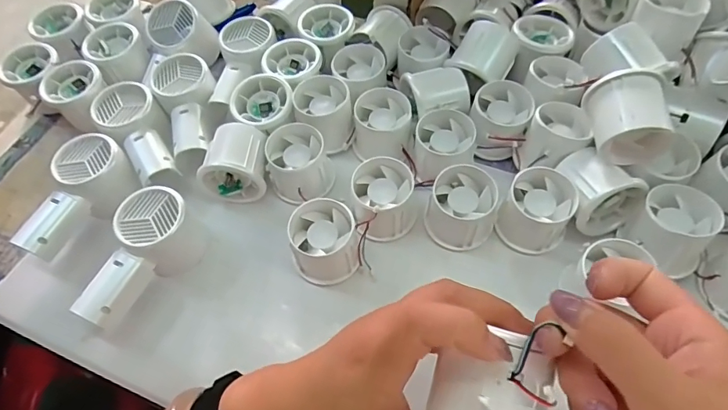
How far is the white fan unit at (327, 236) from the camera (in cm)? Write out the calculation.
Edge pixels: (322, 197), (322, 286)
Real size ≈ 7.1 cm
Apparent size = 286 − 197 = 89 px
Focal length ≈ 460 px
Distance = focal length × real size / apparent size = 460 × 7.1 / 89 = 36.7 cm
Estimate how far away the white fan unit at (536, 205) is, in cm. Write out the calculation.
Edge pixels: (556, 170), (517, 251)
Real size ≈ 7.3 cm
Apparent size = √((556 − 517)² + (251 − 170)²) = 90 px
Distance = focal length × real size / apparent size = 460 × 7.3 / 90 = 37.3 cm
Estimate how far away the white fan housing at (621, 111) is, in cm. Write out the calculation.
Edge pixels: (627, 69), (627, 165)
Real size ≈ 7.3 cm
Apparent size = 165 − 69 = 96 px
Distance = focal length × real size / apparent size = 460 × 7.3 / 96 = 35.0 cm
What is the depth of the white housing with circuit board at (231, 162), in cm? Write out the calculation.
Edge pixels: (231, 122), (231, 202)
Real size ≈ 7.1 cm
Apparent size = 202 − 122 = 80 px
Distance = focal length × real size / apparent size = 460 × 7.1 / 80 = 40.8 cm
